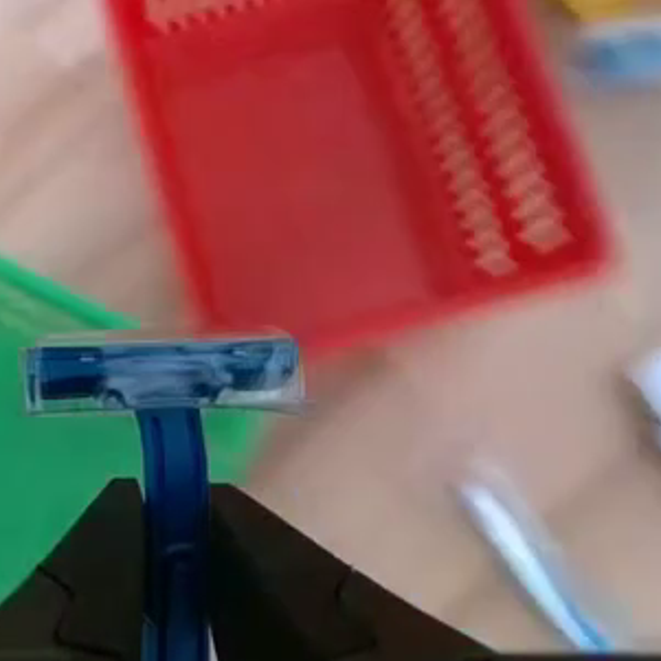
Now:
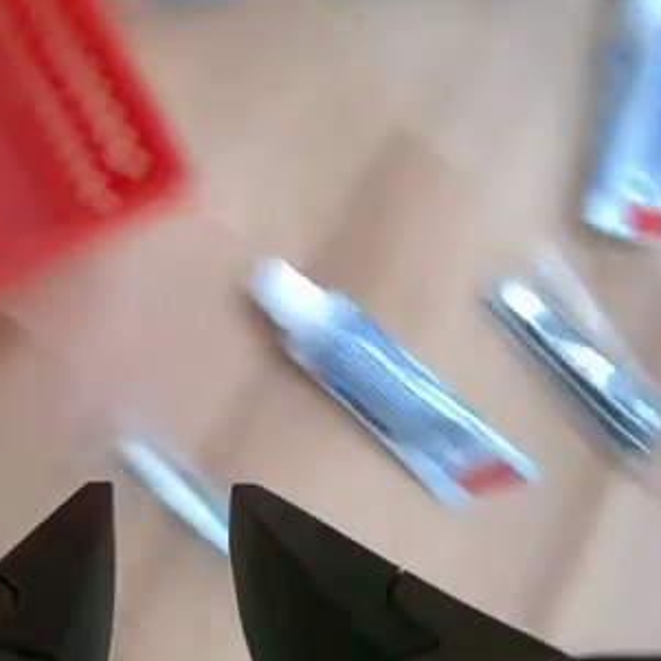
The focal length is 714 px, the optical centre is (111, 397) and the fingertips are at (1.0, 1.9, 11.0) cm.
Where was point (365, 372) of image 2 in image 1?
out of view
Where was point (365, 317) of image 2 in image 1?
out of view
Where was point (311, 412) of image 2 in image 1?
out of view
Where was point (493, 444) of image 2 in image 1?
out of view
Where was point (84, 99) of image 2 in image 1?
[512, 179]
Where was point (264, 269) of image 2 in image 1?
[655, 358]
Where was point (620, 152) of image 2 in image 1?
out of view
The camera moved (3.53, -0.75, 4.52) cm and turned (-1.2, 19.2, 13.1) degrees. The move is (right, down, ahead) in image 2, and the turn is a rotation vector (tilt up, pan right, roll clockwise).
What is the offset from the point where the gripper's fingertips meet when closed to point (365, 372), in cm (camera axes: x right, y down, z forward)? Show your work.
In image 1: out of view, so can't triangulate
Depth ≈ 21.8 cm
Right of the camera = (x - centre x) · depth / focal length = (365 - 111) · 21.8 / 714 = 7.8 cm
Down from the camera = (y - centre y) · depth / focal length = (372 - 397) · 21.8 / 714 = -0.8 cm
From the fingertips = (right, down, depth) - fingertips = (7.8, -0.8, 21.8) - (1.0, 1.9, 11.0) = (6.8, -2.7, 10.8) cm
Between the fingers? no
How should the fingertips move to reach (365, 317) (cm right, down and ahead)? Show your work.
In image 1: out of view, so can't triangulate
Depth ≈ 22.2 cm
Right of the camera = (x - centre x) · depth / focal length = (365 - 111) · 22.2 / 714 = 7.9 cm
Down from the camera = (y - centre y) · depth / focal length = (317 - 397) · 22.2 / 714 = -2.5 cm
From the fingertips = (right, down, depth) - fingertips = (7.9, -2.5, 22.2) - (1.0, 1.9, 11.0) = (6.9, -4.4, 11.2) cm
Between the fingers? no
